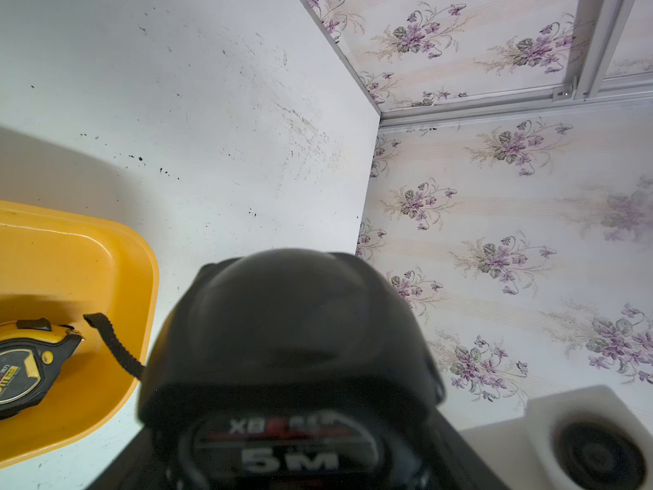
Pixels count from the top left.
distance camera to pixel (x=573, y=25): 46.9 cm
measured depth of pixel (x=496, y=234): 63.9 cm
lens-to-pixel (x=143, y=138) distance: 27.0 cm
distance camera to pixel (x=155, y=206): 28.8 cm
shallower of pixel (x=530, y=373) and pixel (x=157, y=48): pixel (x=157, y=48)
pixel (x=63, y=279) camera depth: 22.8 cm
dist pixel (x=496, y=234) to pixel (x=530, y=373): 26.2 cm
